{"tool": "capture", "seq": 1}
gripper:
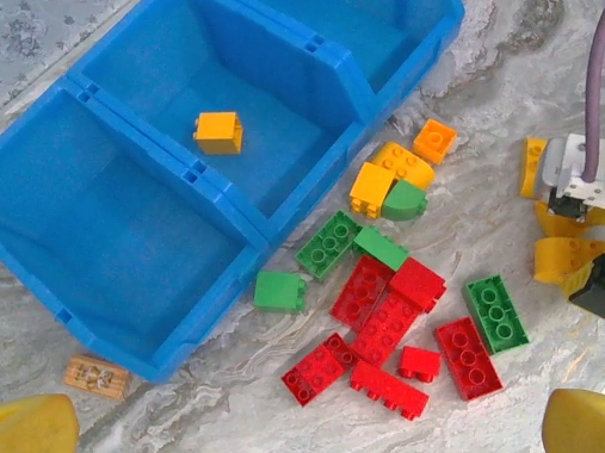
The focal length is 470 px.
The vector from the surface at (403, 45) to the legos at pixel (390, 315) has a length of 31 centimetres.
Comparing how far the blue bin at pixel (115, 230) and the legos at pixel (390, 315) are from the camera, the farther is the blue bin.
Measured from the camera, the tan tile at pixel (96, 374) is 42 centimetres away.
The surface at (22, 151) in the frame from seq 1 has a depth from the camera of 42 centimetres.
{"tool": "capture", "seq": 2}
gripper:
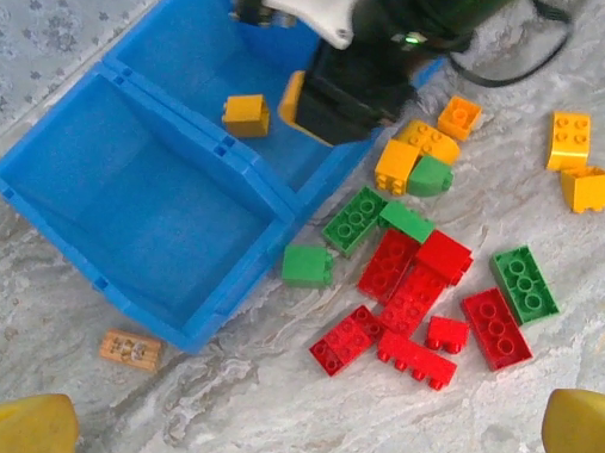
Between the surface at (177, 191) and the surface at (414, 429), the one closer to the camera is the surface at (414, 429).
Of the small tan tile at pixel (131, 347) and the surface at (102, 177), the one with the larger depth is the surface at (102, 177).
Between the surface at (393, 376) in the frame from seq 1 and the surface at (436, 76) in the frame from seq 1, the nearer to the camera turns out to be the surface at (393, 376) in the frame from seq 1.
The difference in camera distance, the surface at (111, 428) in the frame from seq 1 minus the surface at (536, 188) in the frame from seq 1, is 9 centimetres.
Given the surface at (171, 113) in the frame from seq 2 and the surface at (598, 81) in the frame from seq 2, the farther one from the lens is the surface at (598, 81) in the frame from seq 2.
